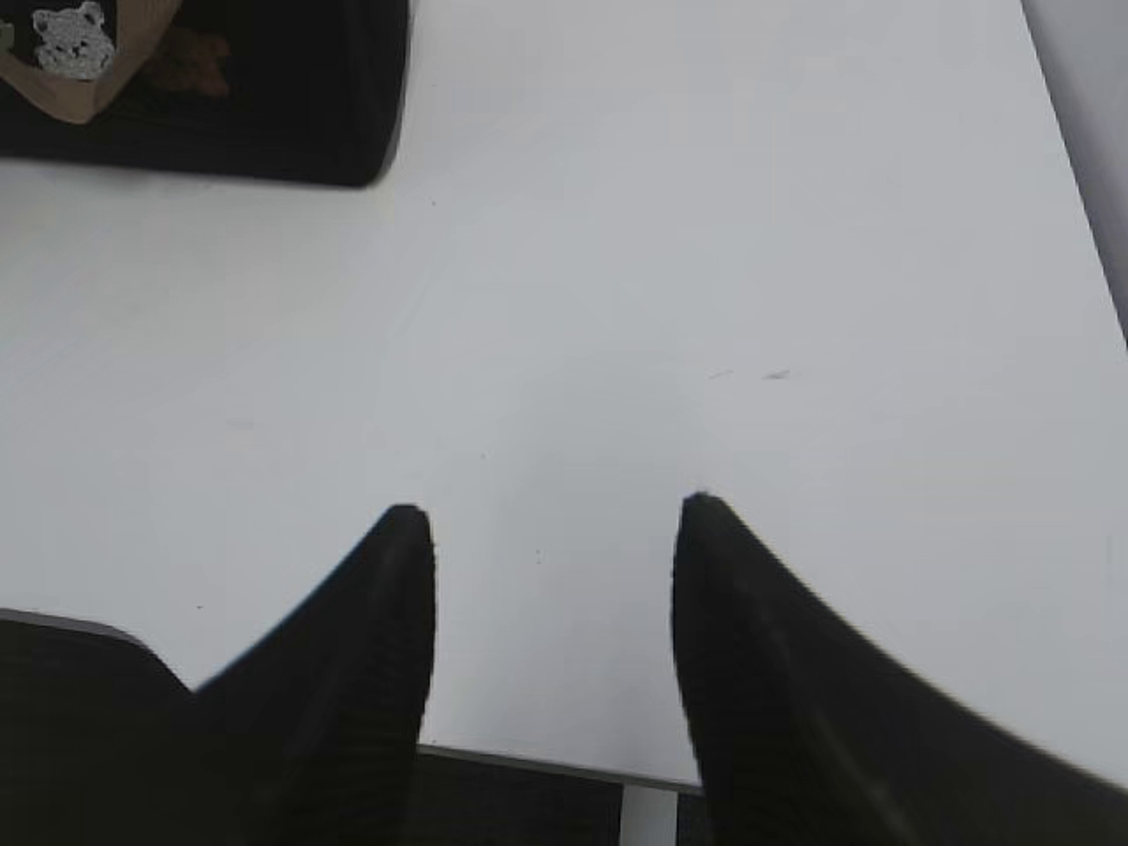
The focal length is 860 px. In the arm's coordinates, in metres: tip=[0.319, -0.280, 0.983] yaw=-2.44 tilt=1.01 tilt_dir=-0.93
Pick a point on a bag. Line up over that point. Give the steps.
Bag: pixel (73, 53)
Spot straight below the gripper: (498, 805)
Offset right in the image ≈ -0.197 m
Offset up in the image ≈ 0.298 m
Image right, in the arm's axes = (cos(yaw), sin(yaw)) = (cos(-2.44), sin(-2.44)) = (-0.764, -0.645)
Image up, in the arm's axes = (-sin(yaw), cos(yaw)) = (0.645, -0.764)
Move = offset right * image right + offset up * image up = -0.197 * (-0.764, -0.645) + 0.298 * (0.645, -0.764) = (0.343, -0.101) m
Goal = tip + move = (0.319, -0.280) + (0.343, -0.101) = (0.662, -0.381) m
Distance to move = sqrt(0.343^2 + (-0.101)^2) = 0.358 m
Lined up before moving (within 0.02 m)? 0.358 >= 0.02, so no
